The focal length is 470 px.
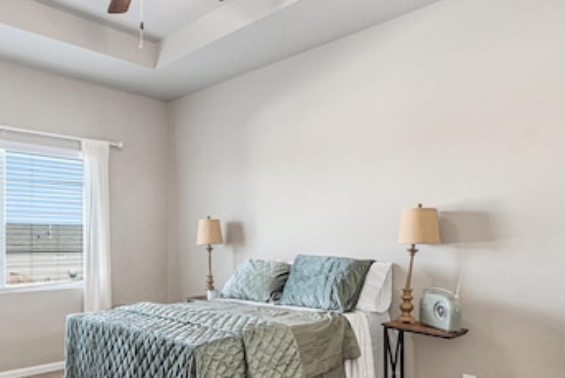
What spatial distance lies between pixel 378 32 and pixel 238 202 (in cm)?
179

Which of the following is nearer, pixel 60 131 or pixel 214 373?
pixel 214 373

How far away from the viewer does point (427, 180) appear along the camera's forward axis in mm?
3387

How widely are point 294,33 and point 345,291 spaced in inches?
75.3

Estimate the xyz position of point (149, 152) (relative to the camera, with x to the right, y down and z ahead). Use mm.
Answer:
(-1418, -379, 4901)

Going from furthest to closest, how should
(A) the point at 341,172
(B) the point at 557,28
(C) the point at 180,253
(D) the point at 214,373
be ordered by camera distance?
(C) the point at 180,253, (A) the point at 341,172, (B) the point at 557,28, (D) the point at 214,373

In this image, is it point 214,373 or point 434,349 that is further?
point 434,349

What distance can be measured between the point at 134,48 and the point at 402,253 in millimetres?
2688

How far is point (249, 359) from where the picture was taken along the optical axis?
223 cm

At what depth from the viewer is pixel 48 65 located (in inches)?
154

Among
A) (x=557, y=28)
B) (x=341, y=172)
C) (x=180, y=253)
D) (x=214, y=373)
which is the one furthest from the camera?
(x=180, y=253)

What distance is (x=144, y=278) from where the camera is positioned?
4.71 meters

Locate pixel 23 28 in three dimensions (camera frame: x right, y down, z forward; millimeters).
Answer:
(-1836, -1135, 3232)

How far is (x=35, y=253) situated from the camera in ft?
12.8

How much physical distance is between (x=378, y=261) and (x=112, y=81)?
2.88 m

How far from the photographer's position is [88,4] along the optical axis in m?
3.46

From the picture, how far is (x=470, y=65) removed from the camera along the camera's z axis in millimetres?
3307

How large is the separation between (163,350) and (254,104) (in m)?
2.75

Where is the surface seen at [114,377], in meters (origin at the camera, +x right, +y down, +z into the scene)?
(-0.90, 1.01, 2.34)

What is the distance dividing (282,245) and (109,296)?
1.73 metres

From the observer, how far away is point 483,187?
317 cm

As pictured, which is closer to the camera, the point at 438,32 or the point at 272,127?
the point at 438,32

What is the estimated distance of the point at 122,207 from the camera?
4592 millimetres
